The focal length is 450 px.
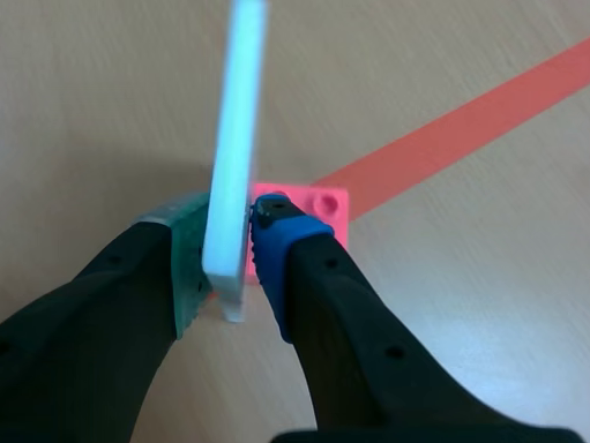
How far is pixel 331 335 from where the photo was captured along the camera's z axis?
7.5 centimetres

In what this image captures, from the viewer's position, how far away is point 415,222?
180 mm

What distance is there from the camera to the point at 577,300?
0.601 feet

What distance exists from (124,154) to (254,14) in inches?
3.79

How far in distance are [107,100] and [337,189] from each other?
9.6cm

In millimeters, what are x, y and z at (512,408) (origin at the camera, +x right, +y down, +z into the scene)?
(78, 67, 167)

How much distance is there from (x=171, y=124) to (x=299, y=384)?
10.7cm

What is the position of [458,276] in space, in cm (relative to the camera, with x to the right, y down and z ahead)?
(6.3, 2.1, 17.7)

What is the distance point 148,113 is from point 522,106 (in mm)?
164

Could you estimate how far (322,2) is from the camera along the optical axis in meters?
0.202

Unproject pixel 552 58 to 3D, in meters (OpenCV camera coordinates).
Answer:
(0.125, -0.079, 0.218)

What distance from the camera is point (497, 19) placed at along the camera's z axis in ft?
0.716

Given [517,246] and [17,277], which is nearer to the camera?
[17,277]

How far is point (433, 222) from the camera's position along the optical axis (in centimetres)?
18.1

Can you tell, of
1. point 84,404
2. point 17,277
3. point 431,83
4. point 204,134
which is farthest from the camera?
point 431,83

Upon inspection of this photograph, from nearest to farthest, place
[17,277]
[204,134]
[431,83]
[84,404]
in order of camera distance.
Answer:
[84,404]
[17,277]
[204,134]
[431,83]

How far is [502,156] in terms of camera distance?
0.643ft

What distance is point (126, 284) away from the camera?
82 millimetres

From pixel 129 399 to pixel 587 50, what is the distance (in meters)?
0.253

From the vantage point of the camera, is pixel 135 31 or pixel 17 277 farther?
pixel 135 31

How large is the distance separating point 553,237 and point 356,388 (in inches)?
6.30

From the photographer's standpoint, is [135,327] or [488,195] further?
[488,195]

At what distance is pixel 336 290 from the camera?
80 mm
